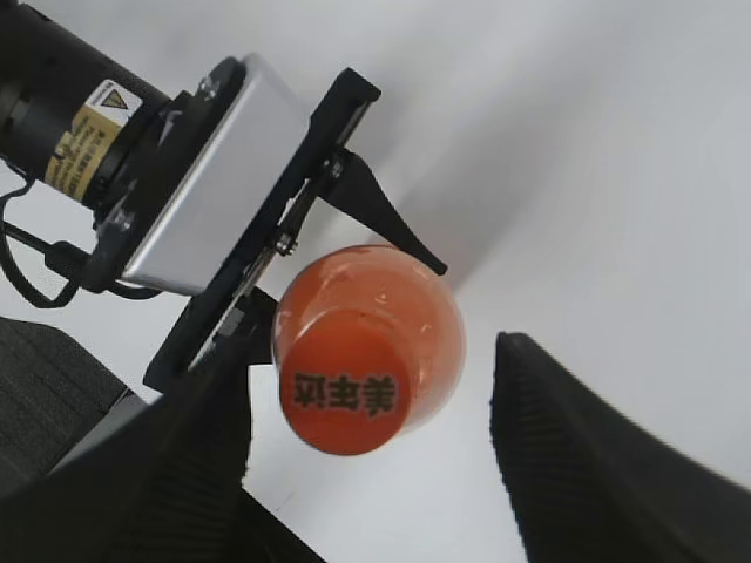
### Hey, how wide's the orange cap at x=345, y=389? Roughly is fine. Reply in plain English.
The width across the orange cap at x=345, y=389 works out to 3 centimeters.

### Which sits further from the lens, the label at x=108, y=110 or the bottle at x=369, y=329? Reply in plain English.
In terms of distance to the camera, between the bottle at x=369, y=329 and the label at x=108, y=110 the larger belongs to the label.

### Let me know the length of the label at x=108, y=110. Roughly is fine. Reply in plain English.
From one end to the other, the label at x=108, y=110 is roughly 5 centimeters.

